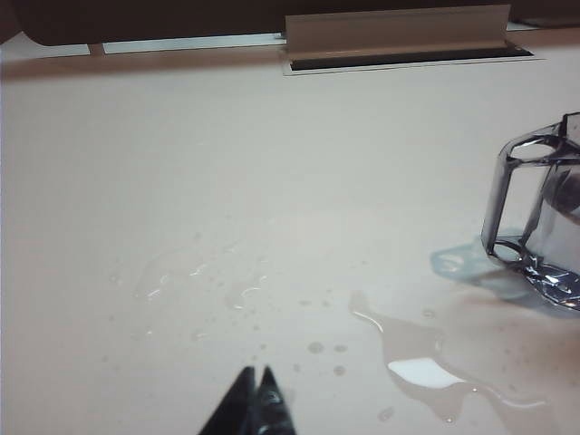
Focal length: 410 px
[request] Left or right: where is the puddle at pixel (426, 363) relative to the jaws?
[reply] Right.
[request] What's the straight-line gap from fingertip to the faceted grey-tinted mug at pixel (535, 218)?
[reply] About 0.222m.
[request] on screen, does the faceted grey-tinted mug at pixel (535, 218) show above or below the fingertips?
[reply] Above.
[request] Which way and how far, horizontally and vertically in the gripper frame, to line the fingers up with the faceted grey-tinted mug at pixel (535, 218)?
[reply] Right 0.152m and down 0.043m.
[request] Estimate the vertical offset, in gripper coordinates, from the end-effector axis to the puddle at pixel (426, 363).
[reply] Down 0.101m.
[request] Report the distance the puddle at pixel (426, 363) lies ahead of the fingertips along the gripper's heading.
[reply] About 0.097m.
